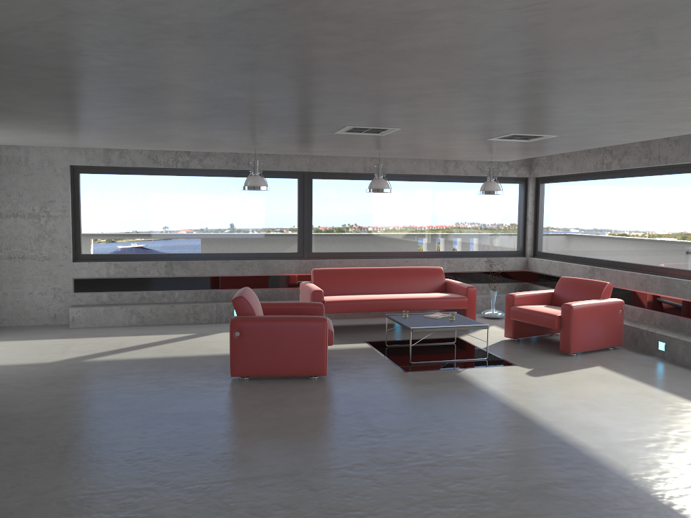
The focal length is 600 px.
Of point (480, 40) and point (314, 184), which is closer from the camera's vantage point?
point (480, 40)

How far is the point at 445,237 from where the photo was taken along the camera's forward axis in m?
10.9

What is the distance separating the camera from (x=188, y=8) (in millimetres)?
2480

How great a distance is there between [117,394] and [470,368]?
3.83 metres

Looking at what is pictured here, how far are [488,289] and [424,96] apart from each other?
7287mm

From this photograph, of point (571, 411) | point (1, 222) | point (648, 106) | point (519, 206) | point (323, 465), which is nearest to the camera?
point (323, 465)

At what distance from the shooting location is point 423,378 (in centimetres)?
652

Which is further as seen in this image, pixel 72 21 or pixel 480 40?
pixel 480 40

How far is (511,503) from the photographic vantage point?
12.2ft

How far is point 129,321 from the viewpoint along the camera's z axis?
9250 mm

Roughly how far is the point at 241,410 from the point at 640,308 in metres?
5.96

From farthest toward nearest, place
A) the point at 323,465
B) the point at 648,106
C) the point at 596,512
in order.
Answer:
the point at 648,106 > the point at 323,465 > the point at 596,512

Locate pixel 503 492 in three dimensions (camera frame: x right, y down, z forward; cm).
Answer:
(102, 151, 388)

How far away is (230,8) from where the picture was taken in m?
2.47

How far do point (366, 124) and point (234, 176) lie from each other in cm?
459

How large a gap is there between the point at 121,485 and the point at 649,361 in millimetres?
6214

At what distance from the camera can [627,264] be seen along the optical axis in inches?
348

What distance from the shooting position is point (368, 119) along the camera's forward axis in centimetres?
542

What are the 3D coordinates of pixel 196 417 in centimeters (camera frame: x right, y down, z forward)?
(-130, 138, 522)

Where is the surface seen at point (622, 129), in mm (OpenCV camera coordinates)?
(2735, -1283, 5909)

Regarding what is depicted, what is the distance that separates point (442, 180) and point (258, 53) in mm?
7917

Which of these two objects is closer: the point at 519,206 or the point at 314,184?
the point at 314,184

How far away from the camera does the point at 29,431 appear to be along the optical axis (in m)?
4.85
